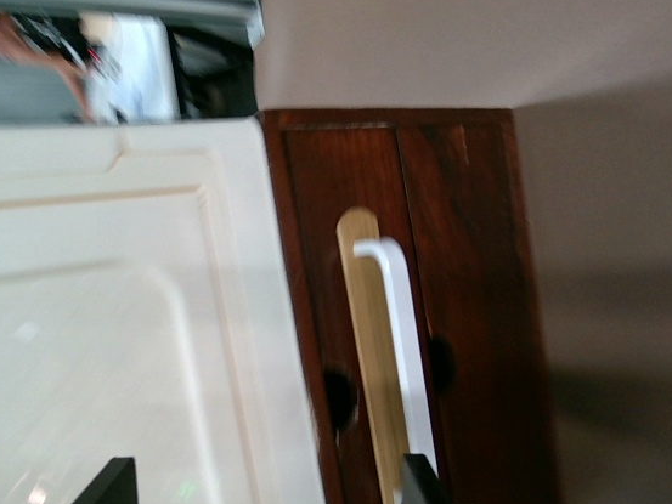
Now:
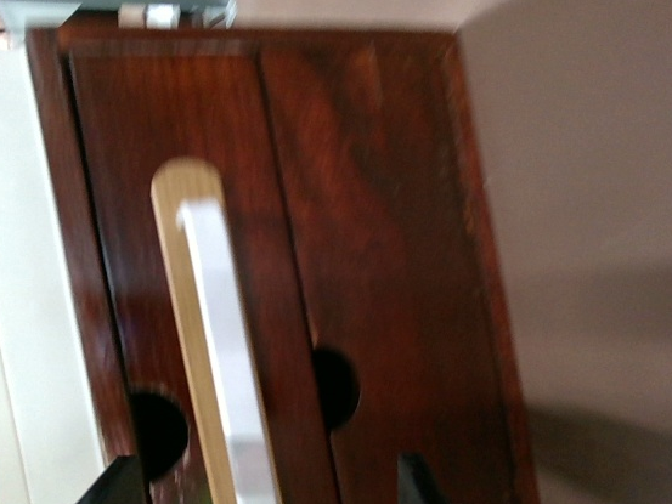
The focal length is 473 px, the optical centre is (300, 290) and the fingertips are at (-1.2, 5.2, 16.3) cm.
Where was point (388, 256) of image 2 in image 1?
[472, 275]
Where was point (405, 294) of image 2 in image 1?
[481, 301]
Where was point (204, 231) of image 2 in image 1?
[393, 260]
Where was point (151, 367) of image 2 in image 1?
[337, 354]
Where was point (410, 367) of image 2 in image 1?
[483, 351]
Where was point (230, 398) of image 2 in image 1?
[408, 370]
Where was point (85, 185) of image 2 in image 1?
[297, 225]
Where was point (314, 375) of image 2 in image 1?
[429, 357]
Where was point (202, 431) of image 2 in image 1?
[368, 396]
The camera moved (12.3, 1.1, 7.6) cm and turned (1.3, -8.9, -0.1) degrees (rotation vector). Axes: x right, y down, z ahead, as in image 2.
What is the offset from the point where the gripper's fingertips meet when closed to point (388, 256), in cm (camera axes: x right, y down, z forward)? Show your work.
Same point in image 1: (472, 275)
Lens distortion: small
Corrected for the turn = (472, 275) rotated by (-1.3, 8.9, 0.1) degrees = (561, 285)
Parallax in x = 561 - 388 = 173 px
Pixels from centre = 561 - 300 = 261 px
Depth = (focal length * move right - pixels from centre * move ahead) / parallax = (473 * 12.3 - 261 * 7.6) / 173 = (5817.9 - 1983.6) / 173 = 3834.3 / 173 = 22.2 cm
Right of the camera = (x - centre x) * depth / focal length = (388 - 300) * 22.2 / 473 = 4.1 cm
Down from the camera = (y - centre y) * depth / focal length = (256 - 290) * 22.2 / 473 = -1.6 cm
From the fingertips = (right, down, depth) - fingertips = (4.1, -1.6, 22.2) - (-1.2, 5.2, 16.3) = (5.3, -6.8, 5.9) cm
Between the fingers? no
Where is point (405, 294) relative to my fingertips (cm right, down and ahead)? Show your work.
Same point in image 1: (481, 301)
Lens distortion: small
Corrected for the turn = (481, 301) rotated by (-1.3, 8.9, 0.1) degrees = (571, 313)
Parallax in x = 571 - 405 = 166 px
Pixels from centre = 571 - 300 = 271 px
Depth = (focal length * move right - pixels from centre * move ahead) / parallax = (473 * 12.3 - 271 * 7.6) / 166 = (5817.9 - 2059.6) / 166 = 3758.3 / 166 = 22.6 cm
Right of the camera = (x - centre x) * depth / focal length = (405 - 300) * 22.6 / 473 = 5.0 cm
Down from the camera = (y - centre y) * depth / focal length = (294 - 290) * 22.6 / 473 = 0.2 cm
From the fingertips = (right, down, depth) - fingertips = (5.0, 0.2, 22.6) - (-1.2, 5.2, 16.3) = (6.2, -5.0, 6.3) cm
Between the fingers? no
